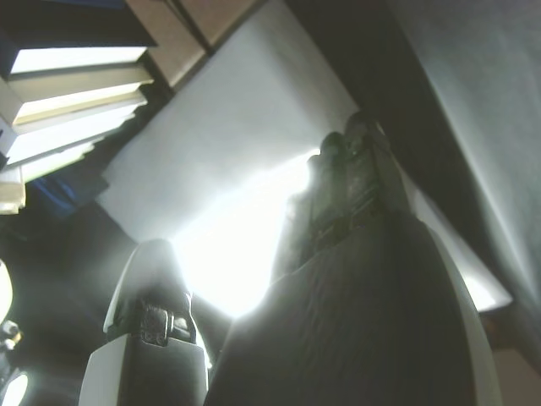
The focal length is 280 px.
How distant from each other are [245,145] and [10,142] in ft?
0.783

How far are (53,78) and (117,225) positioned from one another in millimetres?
340

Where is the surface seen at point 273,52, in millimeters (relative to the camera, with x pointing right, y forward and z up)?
(-19, 334, 196)

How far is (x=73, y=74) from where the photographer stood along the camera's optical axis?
0.223 metres

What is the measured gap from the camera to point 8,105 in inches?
7.40

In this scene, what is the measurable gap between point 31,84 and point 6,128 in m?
0.038

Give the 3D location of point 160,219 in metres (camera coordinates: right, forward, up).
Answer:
(-0.221, 0.477, -0.006)

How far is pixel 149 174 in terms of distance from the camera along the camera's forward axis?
0.441 metres

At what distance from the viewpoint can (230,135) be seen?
38.3 cm

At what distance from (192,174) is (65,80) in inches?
8.44

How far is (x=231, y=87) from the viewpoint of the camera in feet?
1.158

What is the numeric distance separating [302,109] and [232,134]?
0.100 meters

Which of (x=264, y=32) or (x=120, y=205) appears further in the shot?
(x=120, y=205)

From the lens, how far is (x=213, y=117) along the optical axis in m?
0.376

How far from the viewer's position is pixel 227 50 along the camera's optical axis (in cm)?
33.3

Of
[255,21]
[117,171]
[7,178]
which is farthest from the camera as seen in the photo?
[117,171]

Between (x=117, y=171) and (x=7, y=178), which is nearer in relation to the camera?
(x=7, y=178)

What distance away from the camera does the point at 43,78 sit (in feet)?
0.667

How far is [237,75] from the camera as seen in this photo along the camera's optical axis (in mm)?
345

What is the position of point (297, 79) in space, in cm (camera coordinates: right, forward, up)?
(1.1, 34.9, 17.1)

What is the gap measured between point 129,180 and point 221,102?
0.213m

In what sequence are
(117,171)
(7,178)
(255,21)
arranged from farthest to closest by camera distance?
(117,171) → (255,21) → (7,178)

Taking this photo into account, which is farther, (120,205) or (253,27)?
(120,205)
